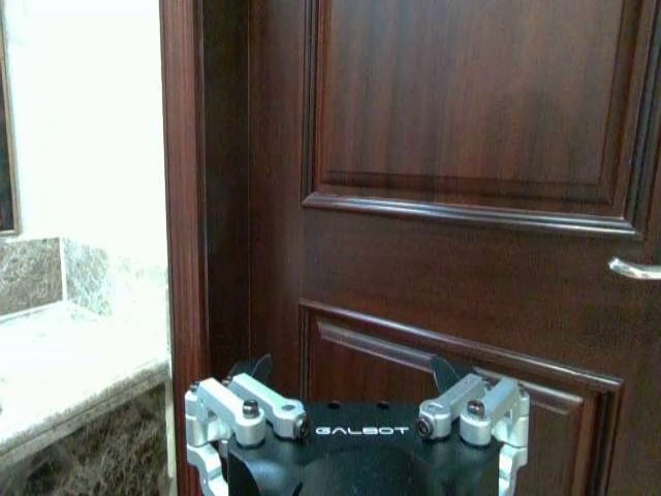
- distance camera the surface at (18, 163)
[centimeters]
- Approx. 66.4 cm.
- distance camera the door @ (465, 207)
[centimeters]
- Approx. 44.5 cm.
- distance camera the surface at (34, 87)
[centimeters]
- Approx. 68.3 cm.
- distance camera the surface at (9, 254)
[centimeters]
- Approx. 65.9 cm.
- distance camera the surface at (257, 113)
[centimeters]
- Approx. 58.3 cm.
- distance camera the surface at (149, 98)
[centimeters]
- Approx. 59.4 cm.
